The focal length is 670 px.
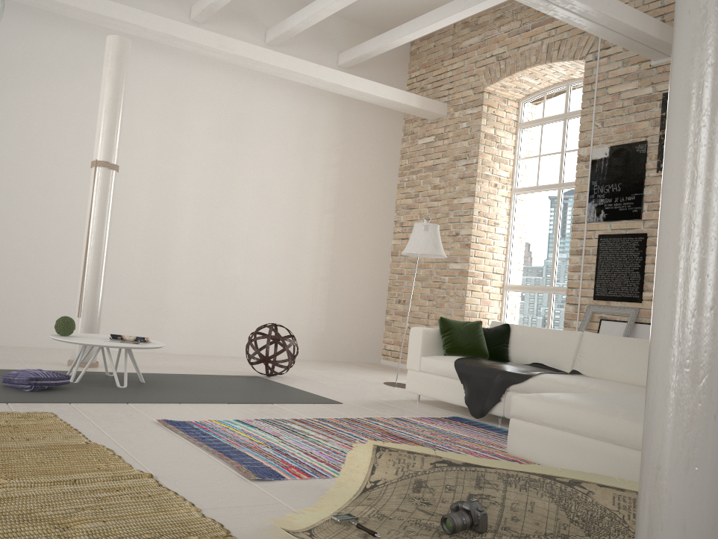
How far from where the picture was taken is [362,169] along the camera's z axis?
31.4 feet

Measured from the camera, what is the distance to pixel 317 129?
912 centimetres

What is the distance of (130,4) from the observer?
24.7ft

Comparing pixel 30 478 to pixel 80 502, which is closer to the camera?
pixel 80 502

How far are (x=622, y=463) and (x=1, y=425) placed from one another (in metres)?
3.11

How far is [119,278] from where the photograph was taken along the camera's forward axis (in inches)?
295

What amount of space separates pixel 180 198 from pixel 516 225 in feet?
14.3

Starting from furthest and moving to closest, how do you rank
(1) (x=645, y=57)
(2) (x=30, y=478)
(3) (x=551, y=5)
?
(1) (x=645, y=57)
(3) (x=551, y=5)
(2) (x=30, y=478)

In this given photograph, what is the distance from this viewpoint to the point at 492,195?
8.88m

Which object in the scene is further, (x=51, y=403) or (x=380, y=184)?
(x=380, y=184)

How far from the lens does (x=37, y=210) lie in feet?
22.8

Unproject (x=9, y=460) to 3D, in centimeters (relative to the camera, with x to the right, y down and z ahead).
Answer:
(-151, 83, 273)

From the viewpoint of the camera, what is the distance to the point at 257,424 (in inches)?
165

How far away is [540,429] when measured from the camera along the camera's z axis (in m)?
3.71

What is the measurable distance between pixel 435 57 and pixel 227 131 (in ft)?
10.7

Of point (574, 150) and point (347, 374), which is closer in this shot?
point (347, 374)

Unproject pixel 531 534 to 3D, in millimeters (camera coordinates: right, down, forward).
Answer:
(657, 1022, 2673)

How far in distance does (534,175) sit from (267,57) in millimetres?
3735

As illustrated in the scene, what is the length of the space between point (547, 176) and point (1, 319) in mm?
6700

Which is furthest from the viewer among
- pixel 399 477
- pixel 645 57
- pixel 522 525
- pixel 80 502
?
pixel 645 57

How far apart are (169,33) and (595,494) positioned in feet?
20.0

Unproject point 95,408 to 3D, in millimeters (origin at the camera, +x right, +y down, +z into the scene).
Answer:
(-1669, 888, 4066)

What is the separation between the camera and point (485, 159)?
881cm
